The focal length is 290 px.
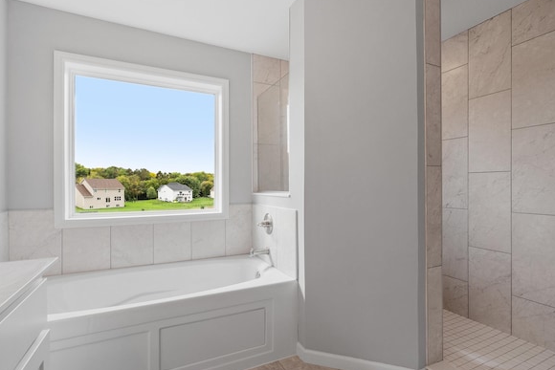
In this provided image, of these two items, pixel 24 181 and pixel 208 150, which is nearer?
pixel 24 181

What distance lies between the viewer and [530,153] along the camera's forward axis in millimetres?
2090

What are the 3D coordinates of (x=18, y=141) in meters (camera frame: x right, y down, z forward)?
(-1.84, -0.31, 2.12)

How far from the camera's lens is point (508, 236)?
2.22m

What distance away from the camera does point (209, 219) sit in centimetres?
272

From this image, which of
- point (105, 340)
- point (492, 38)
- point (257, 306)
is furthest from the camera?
point (492, 38)

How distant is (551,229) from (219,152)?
268cm

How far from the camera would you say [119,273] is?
90.4 inches

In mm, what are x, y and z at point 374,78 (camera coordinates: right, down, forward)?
(608, -662, 1815)

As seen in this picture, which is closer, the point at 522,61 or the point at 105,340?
the point at 105,340

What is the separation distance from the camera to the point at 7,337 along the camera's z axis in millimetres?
883

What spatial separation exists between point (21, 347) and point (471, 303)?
297 cm

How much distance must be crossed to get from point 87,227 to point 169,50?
64.1 inches

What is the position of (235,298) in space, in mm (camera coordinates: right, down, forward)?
(-270, 743, 1892)

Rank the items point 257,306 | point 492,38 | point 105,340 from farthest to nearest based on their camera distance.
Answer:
point 492,38 → point 257,306 → point 105,340

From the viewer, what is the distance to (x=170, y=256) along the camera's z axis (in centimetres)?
257

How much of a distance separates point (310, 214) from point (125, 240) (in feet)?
5.10

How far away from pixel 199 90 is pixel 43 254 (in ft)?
6.01

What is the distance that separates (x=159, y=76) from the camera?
2.55 m

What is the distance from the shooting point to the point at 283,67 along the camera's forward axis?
305 cm

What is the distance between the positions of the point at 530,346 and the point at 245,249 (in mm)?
2349

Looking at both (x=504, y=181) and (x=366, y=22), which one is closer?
(x=366, y=22)

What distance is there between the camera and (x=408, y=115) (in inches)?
67.9
